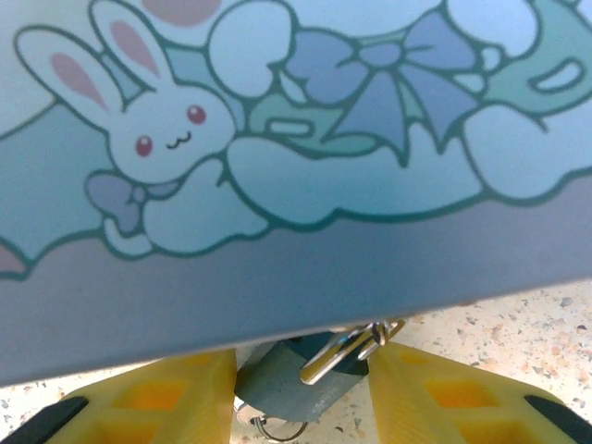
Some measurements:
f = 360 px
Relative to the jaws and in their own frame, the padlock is 1 centimetre to the left, 0 centimetres down and 1 centimetre back.
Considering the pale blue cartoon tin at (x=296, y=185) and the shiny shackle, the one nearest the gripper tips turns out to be the shiny shackle.
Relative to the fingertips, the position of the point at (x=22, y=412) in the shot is lower.
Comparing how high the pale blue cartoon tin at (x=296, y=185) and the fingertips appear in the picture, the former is higher.
